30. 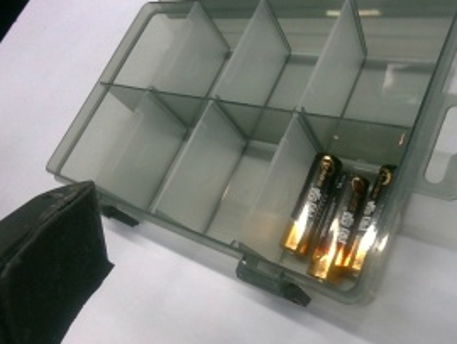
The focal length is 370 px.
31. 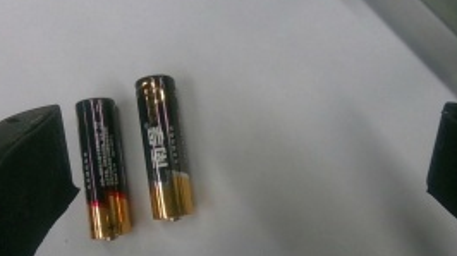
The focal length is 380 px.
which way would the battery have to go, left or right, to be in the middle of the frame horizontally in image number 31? Right
